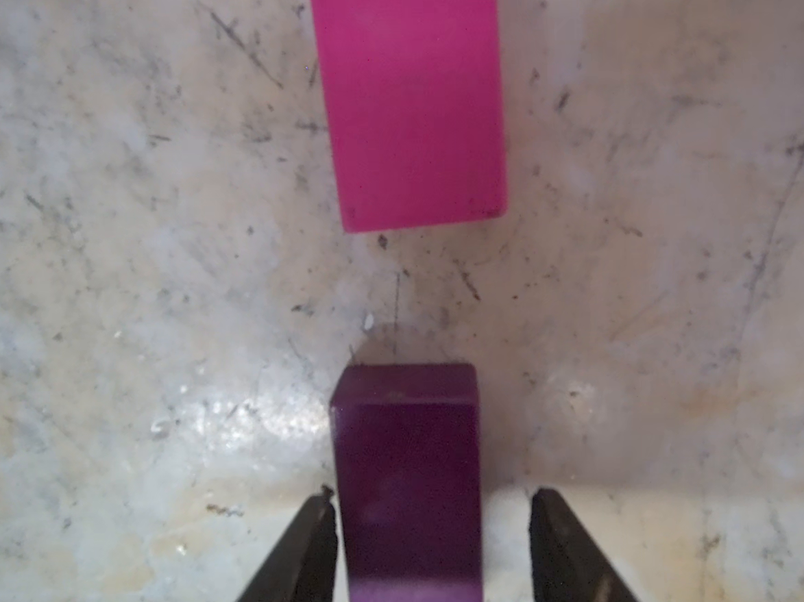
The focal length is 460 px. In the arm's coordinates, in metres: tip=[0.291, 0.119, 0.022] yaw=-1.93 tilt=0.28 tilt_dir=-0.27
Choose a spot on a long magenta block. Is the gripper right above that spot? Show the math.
Long magenta block: pixel (406, 43)
Where the gripper would land: (427, 534)
Gap right in the image: about -0.004 m
Gap up in the image: about 0.088 m
Image right, in the arm's axes = (cos(yaw), sin(yaw)) = (cos(-1.93), sin(-1.93)) = (-0.352, -0.936)
Image up, in the arm's axes = (-sin(yaw), cos(yaw)) = (0.936, -0.352)
Move = gap right * image right + gap up * image up = -0.004 * (-0.352, -0.936) + 0.088 * (0.936, -0.352) = (0.084, -0.027) m
Target = tip + move = (0.291, 0.119) + (0.084, -0.027) = (0.375, 0.092) m
Distance to move = sqrt(0.084^2 + (-0.027)^2) = 0.088 m
Lined up (within 0.02 m)? 0.088 >= 0.02, so no
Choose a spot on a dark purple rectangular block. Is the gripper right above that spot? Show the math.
Dark purple rectangular block: pixel (406, 470)
Where the gripper would land: (427, 534)
Gap right in the image: about -0.005 m
Gap up in the image: about 0.016 m
Image right, in the arm's axes = (cos(yaw), sin(yaw)) = (cos(-1.93), sin(-1.93)) = (-0.352, -0.936)
Image up, in the arm's axes = (-sin(yaw), cos(yaw)) = (0.936, -0.352)
Move = gap right * image right + gap up * image up = -0.005 * (-0.352, -0.936) + 0.016 * (0.936, -0.352) = (0.017, -0.001) m
Target = tip + move = (0.291, 0.119) + (0.017, -0.001) = (0.308, 0.118) m
Distance to move = sqrt(0.017^2 + (-0.001)^2) = 0.017 m
Lined up (within 0.02 m)? 0.017 < 0.02, so yes
